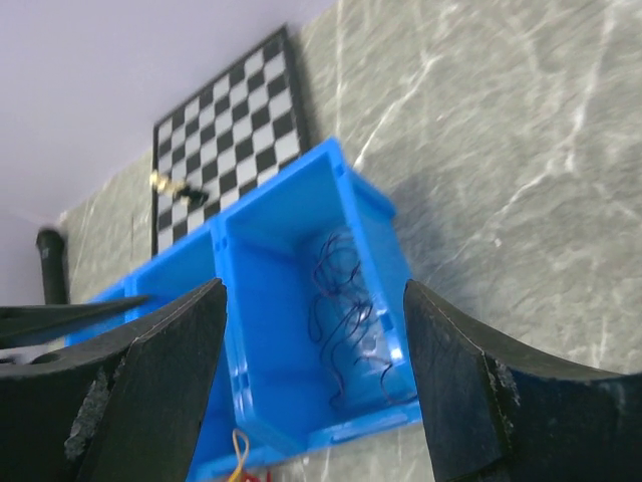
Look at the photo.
Which sits further from the lens, pixel [558, 35] or pixel [288, 115]?
Answer: pixel [288, 115]
Which sits further from the lens, pixel [94, 185] or pixel [283, 85]?
Answer: pixel [94, 185]
Which sits further from the lens, pixel [439, 456] or pixel [467, 312]?
Answer: pixel [467, 312]
Camera distance of pixel [588, 31] (inches)?
Answer: approx. 14.3 inches
How far are pixel [288, 115] and pixel [94, 185] from each other (inches)?
Answer: approx. 21.4 inches
